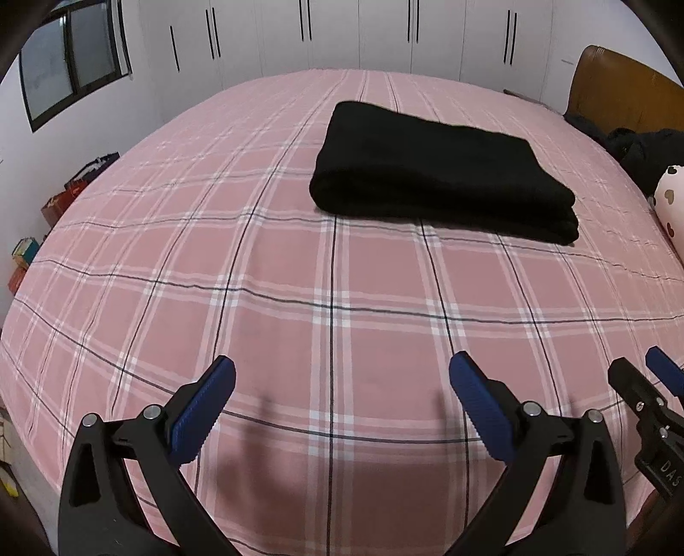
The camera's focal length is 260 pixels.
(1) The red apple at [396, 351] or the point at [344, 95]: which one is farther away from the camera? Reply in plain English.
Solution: I can't tell, because I don't see any red apple.
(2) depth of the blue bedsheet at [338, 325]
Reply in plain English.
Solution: I can't see the blue bedsheet here.
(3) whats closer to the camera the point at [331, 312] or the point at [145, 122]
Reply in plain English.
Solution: The point at [331, 312] is closer to the camera.
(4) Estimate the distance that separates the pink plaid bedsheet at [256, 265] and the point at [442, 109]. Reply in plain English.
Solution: Approximately 61.2 centimeters.
